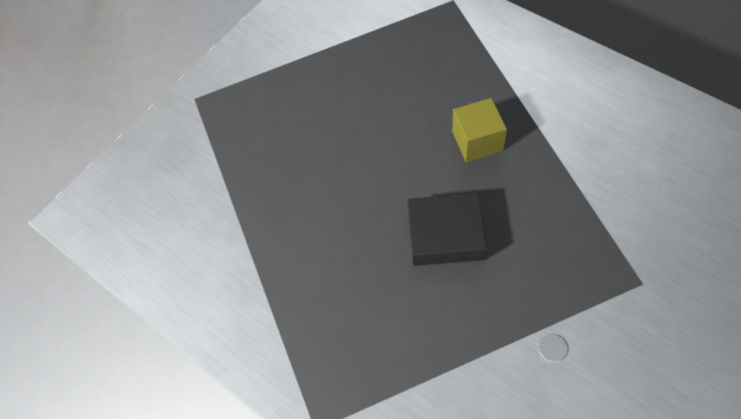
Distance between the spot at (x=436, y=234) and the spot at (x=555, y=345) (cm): 14.9
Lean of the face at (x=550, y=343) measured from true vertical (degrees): 90
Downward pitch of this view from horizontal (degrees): 62
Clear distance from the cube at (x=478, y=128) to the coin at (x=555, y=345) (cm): 19.9
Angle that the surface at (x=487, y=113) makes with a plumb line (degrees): 90
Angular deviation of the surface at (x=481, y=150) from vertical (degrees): 0
